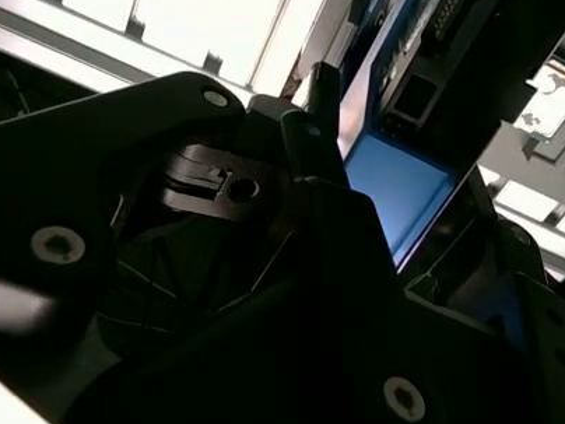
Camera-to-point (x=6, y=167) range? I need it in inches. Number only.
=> 3.0
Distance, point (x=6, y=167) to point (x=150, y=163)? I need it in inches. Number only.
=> 0.9
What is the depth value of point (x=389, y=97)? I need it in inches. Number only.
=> 4.2
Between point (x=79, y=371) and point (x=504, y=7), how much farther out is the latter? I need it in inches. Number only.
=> 0.9
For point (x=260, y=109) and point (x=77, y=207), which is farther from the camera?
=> point (x=260, y=109)
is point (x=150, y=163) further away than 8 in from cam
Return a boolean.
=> false
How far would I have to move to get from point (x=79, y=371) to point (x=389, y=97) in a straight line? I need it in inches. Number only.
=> 2.8
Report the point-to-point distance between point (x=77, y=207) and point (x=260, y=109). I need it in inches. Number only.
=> 2.1
